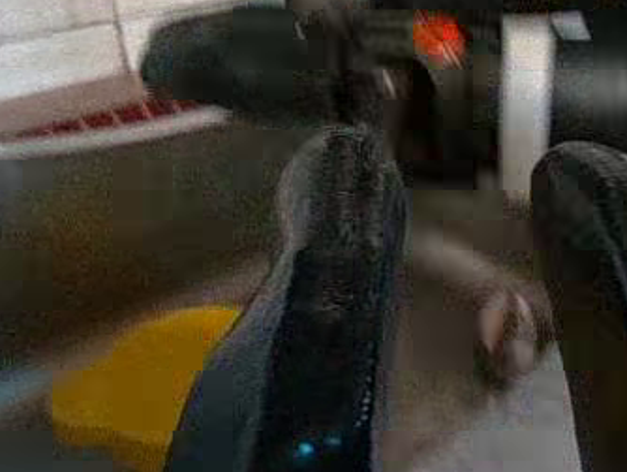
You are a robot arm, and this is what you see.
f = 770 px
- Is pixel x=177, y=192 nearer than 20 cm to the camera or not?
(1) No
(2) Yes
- 1
